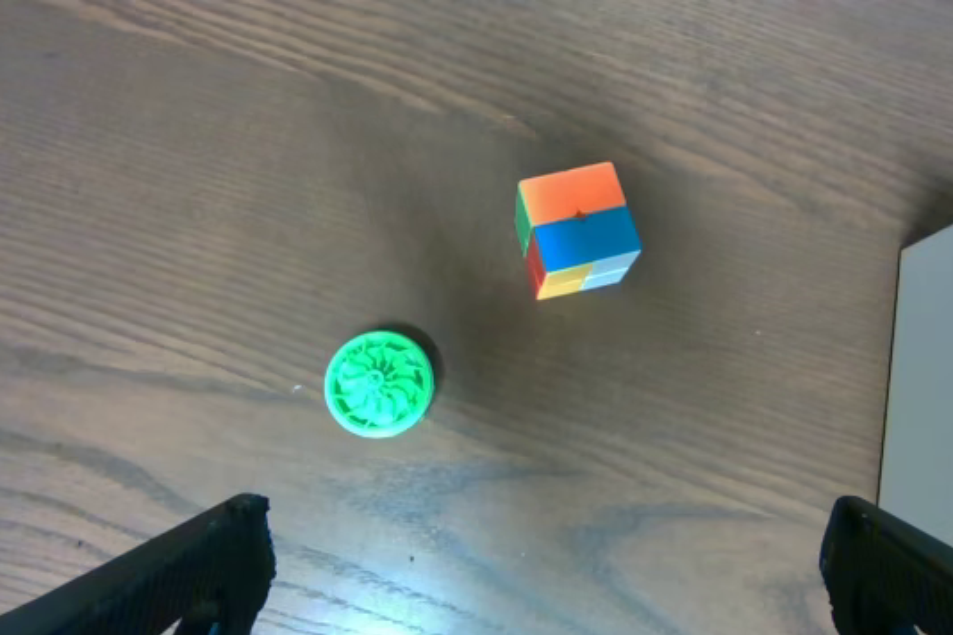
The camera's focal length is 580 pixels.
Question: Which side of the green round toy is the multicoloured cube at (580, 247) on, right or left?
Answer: right

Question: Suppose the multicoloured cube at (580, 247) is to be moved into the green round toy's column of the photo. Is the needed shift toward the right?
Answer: no

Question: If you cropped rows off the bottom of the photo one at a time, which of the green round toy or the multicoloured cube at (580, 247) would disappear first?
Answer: the green round toy

